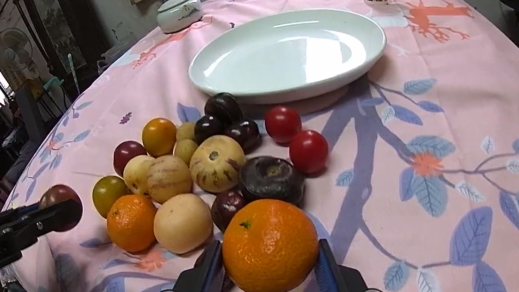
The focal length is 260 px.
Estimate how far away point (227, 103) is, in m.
0.230
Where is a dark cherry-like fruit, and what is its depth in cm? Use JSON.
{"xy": [245, 132], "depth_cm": 22.3}
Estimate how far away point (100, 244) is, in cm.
20.5
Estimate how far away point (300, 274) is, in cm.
10.0
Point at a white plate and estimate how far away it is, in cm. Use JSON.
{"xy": [287, 56], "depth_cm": 32.3}
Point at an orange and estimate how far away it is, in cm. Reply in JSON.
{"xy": [271, 237], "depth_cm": 10.0}
